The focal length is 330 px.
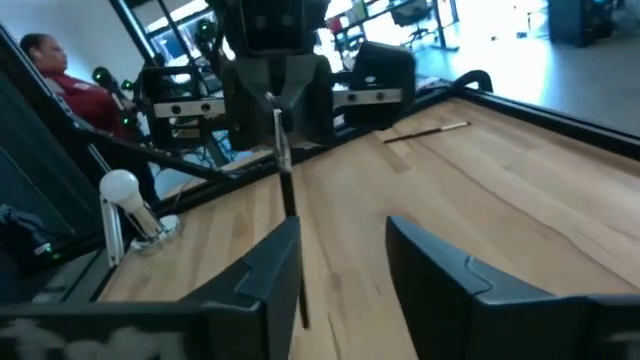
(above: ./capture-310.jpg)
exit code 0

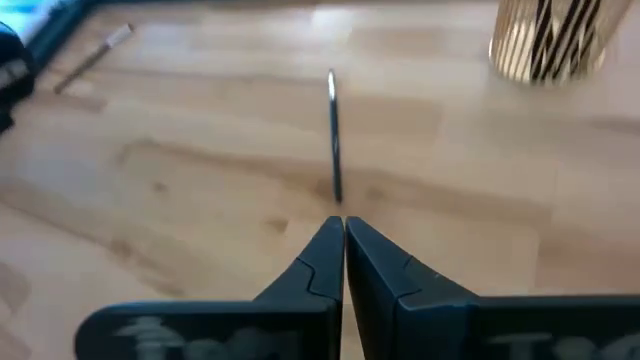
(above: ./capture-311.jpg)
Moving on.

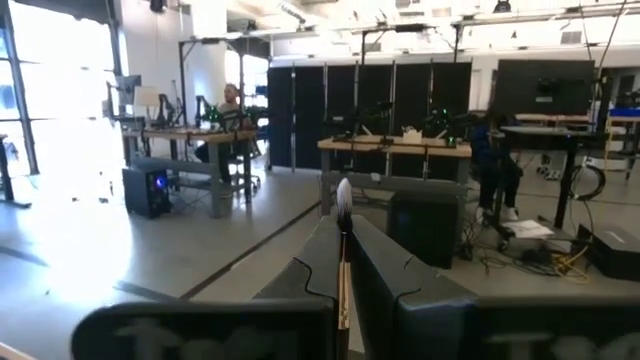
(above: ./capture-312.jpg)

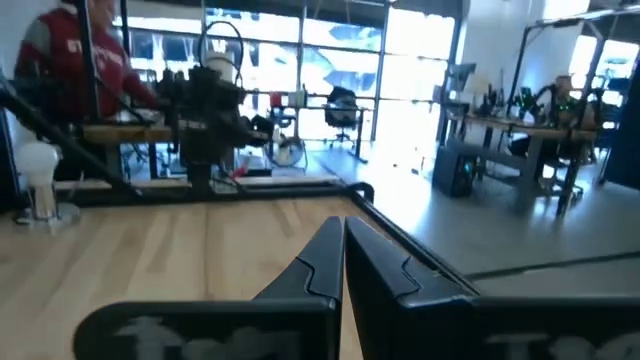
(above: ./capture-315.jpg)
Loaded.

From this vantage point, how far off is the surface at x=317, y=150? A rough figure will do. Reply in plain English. The estimated depth of the surface at x=317, y=150 from the camera is 519cm.
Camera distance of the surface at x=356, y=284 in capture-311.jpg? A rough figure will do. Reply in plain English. The surface at x=356, y=284 in capture-311.jpg lies at roughly 9cm from the camera.
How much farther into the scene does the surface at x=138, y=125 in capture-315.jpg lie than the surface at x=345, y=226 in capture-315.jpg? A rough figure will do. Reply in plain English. From the viewpoint, the surface at x=138, y=125 in capture-315.jpg is farther than the surface at x=345, y=226 in capture-315.jpg by approximately 157cm.
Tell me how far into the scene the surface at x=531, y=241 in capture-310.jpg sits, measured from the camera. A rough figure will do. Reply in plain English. The camera depth at the surface at x=531, y=241 in capture-310.jpg is 30cm.
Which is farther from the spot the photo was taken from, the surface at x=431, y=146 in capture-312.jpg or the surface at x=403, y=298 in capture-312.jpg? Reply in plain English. Out of the surface at x=431, y=146 in capture-312.jpg and the surface at x=403, y=298 in capture-312.jpg, the one further from the camera is the surface at x=431, y=146 in capture-312.jpg.
